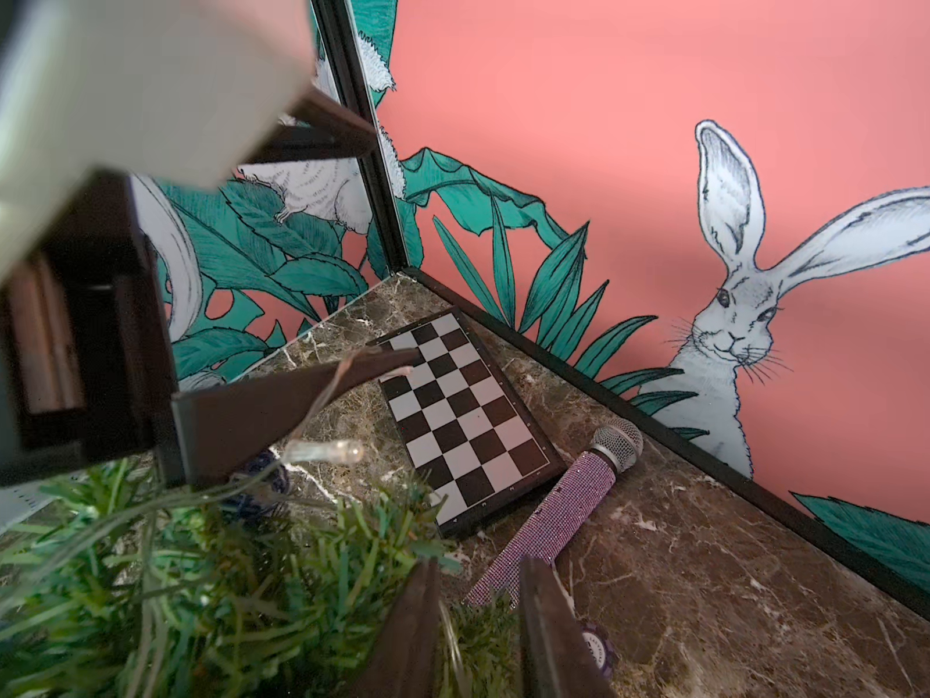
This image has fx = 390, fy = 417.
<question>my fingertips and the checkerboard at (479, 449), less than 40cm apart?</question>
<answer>yep</answer>
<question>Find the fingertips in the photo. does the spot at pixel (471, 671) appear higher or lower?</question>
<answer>The spot at pixel (471, 671) is lower in the photo.</answer>
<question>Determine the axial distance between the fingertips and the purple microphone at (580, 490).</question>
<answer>That'd be 223mm.</answer>
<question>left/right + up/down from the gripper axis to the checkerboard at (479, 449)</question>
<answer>The gripper should go 5mm right and 186mm down.</answer>
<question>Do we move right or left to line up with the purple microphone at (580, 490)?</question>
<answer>Hmm, right.</answer>
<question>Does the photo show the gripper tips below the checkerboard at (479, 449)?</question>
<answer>Yep.</answer>
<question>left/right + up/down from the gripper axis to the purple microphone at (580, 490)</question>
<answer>Move the gripper 102mm right and 187mm down.</answer>
